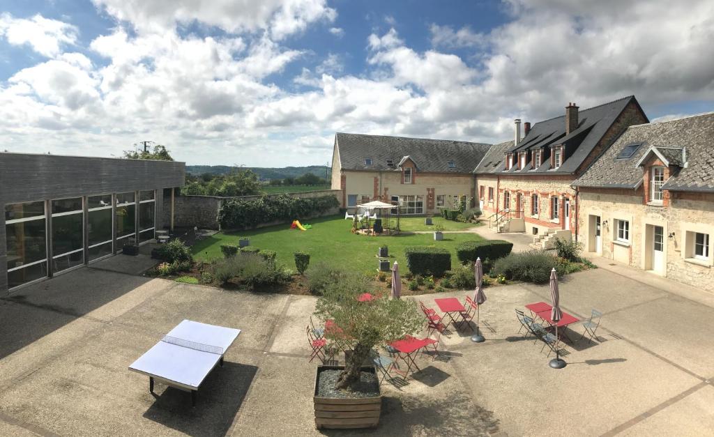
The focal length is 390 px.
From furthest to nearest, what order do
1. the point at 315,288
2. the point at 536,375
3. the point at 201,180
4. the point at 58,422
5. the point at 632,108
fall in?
1. the point at 201,180
2. the point at 632,108
3. the point at 315,288
4. the point at 536,375
5. the point at 58,422

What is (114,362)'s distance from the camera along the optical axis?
8281 mm

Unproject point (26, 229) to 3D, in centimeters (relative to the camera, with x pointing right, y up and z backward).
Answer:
(-1051, -35, -1240)

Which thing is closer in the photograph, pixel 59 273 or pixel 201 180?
pixel 59 273

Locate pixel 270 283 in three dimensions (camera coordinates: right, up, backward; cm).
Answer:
(-305, -228, -1373)

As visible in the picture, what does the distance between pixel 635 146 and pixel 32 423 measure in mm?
23446

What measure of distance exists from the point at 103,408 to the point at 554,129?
2847 cm

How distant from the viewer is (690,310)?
11.6 metres

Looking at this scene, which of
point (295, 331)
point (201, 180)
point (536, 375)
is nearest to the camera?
point (536, 375)

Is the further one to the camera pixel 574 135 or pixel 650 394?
pixel 574 135

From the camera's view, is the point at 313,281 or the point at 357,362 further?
the point at 313,281

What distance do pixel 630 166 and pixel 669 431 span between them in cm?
1468

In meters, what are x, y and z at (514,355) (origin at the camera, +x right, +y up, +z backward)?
(3.67, -3.20, -9.10)

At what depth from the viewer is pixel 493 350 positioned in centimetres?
940

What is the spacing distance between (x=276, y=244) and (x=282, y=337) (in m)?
12.1

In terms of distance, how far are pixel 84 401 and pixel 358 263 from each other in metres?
11.9

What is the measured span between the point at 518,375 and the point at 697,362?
4078mm

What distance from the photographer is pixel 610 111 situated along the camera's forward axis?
22.3m

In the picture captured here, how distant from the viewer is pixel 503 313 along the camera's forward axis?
461 inches

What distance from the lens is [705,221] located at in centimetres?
1310

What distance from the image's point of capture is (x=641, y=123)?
21.8m

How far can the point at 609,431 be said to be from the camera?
6.37m

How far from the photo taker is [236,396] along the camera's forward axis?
746 centimetres
